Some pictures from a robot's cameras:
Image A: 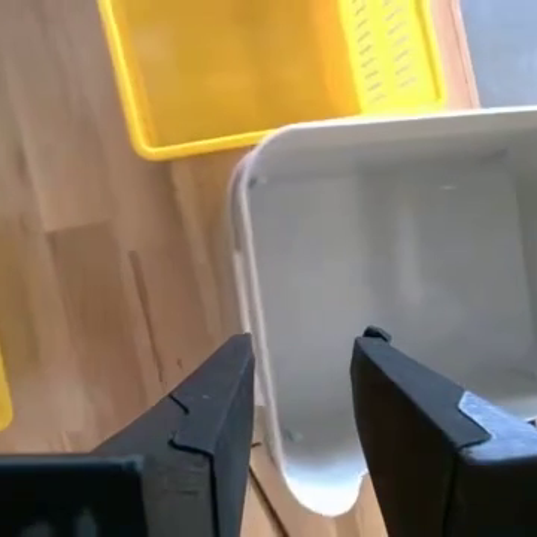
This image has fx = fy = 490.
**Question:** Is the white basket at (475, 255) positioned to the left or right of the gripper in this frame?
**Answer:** Right

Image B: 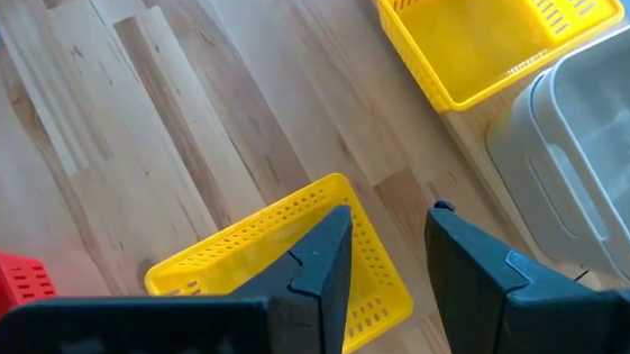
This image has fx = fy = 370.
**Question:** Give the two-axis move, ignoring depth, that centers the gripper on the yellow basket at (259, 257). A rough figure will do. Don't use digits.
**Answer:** Left ninety millimetres and down one hundred twenty-nine millimetres

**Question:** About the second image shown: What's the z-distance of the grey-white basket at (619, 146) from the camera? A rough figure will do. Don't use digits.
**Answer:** Three hundred twelve millimetres

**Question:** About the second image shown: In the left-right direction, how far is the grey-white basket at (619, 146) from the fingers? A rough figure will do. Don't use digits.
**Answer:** Right two hundred sixteen millimetres

